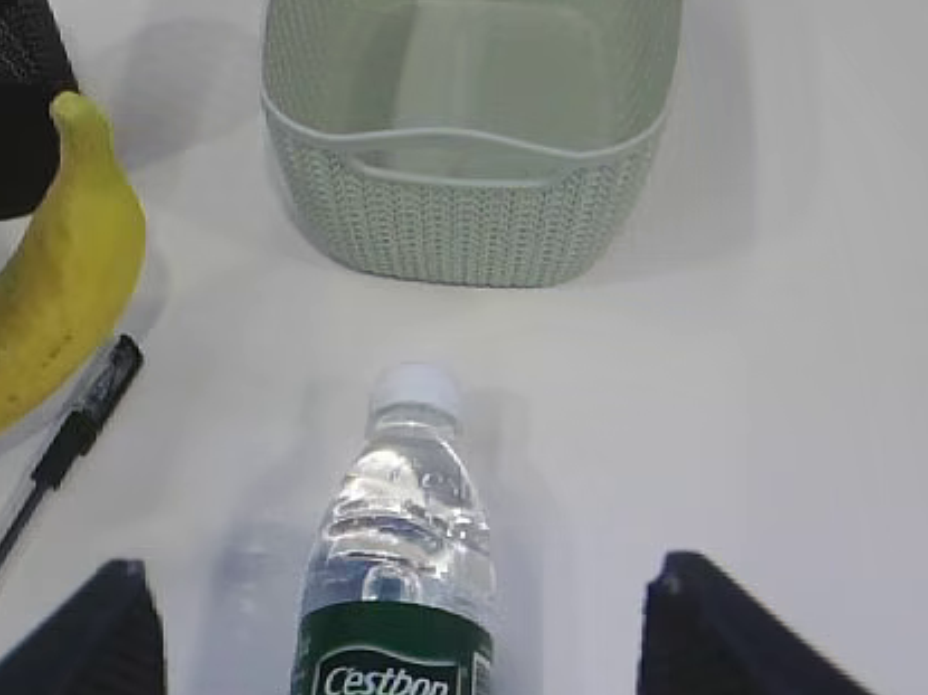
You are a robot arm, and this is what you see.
Query: distance from fingertips to the banana? Roughly is fine. Say it as you would aloud.
Result: twenty-five centimetres
Query: Is the pen at column 103, row 387 positioned to the left or right of the gripper in this frame?
Result: left
